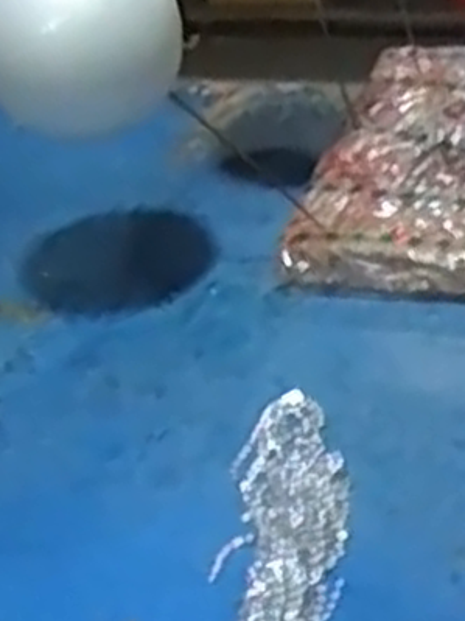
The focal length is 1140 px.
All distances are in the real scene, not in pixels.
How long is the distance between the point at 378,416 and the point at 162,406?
0.209 meters

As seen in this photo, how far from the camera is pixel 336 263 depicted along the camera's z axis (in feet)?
4.126

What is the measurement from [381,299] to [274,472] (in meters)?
0.299

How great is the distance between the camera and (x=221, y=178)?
164.7 centimetres

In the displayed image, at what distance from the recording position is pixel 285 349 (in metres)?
1.181

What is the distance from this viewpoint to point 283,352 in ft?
3.865

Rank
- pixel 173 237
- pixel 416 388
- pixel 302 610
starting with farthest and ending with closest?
pixel 173 237 > pixel 416 388 > pixel 302 610

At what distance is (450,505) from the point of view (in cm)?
94.8

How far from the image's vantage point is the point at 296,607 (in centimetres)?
86.9

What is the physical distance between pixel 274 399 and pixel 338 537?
0.207m

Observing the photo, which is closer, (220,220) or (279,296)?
(279,296)

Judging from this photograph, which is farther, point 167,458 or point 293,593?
point 167,458

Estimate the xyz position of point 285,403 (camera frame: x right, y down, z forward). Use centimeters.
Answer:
(5.1, 8.9, 109.4)

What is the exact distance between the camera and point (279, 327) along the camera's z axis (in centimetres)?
121.1

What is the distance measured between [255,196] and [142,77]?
0.861 feet

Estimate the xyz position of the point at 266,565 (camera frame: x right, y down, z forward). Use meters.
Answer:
(0.028, 0.208, 0.917)

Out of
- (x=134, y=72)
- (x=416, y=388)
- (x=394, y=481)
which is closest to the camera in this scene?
(x=394, y=481)

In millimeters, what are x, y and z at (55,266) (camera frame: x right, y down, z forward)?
(-213, -51, 1400)

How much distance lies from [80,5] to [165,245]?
0.354m

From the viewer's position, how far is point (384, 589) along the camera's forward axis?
881mm

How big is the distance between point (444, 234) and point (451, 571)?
0.460 m

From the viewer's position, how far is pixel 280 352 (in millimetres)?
1180

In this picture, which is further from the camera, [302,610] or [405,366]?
[405,366]
